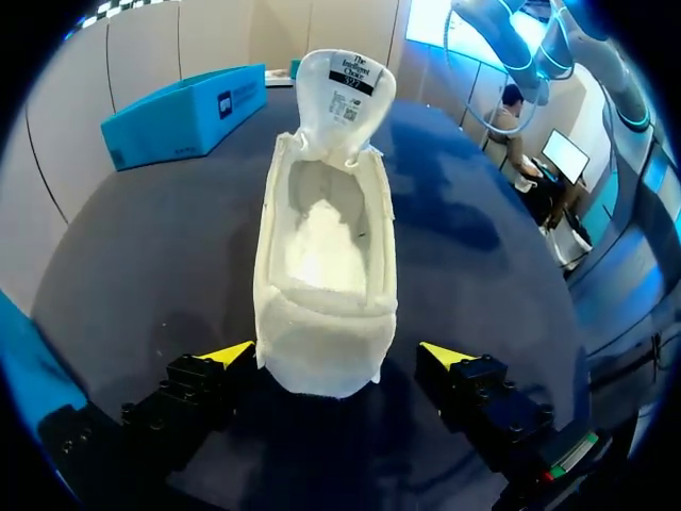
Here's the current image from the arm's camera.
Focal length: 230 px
For pixel (405, 251) versus pixel (394, 445), the deeper object is pixel (405, 251).
In the comparison between pixel (376, 103) and pixel (396, 361), the closer to the camera is pixel (376, 103).
The camera is separated from pixel (397, 199) by twenty-eight centimetres.
The camera is separated from pixel (437, 272) by twenty-two centimetres.
